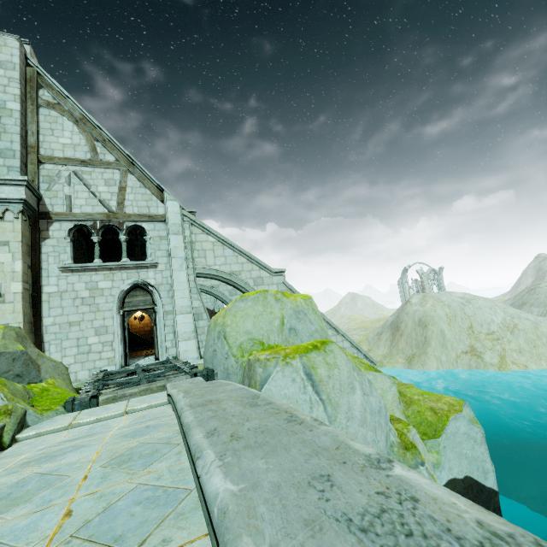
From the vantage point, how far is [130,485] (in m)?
1.90

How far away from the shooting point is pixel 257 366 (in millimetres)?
5391

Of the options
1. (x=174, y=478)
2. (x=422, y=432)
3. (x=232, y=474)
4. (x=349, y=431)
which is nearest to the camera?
(x=232, y=474)

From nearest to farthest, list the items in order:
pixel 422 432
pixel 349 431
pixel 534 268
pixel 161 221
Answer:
pixel 349 431 → pixel 422 432 → pixel 161 221 → pixel 534 268

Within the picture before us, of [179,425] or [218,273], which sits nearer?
[179,425]

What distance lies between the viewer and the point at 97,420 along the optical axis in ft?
15.9

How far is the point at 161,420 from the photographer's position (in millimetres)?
3658

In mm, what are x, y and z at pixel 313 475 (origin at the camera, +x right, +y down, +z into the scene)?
(157, 798, 1079)

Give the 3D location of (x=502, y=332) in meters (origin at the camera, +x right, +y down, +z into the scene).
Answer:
(25.78, 6.70, 30.84)

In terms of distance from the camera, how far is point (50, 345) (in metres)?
9.91

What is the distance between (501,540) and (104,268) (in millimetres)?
12724

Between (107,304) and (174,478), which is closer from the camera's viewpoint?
(174,478)

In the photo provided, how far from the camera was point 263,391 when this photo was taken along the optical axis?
5070mm

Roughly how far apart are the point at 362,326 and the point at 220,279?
54.8 meters

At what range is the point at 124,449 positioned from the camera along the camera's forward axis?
261 cm

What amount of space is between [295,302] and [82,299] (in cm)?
857

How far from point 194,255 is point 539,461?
30864 mm

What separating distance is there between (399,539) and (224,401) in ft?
6.08

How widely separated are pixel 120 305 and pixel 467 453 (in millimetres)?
14455

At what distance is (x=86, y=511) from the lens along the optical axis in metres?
1.66

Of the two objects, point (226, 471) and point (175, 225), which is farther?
point (175, 225)

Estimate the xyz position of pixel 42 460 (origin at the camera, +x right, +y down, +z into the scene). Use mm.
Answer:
(-2306, 1863, 2729)

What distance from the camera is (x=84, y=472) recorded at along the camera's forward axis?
87.8 inches
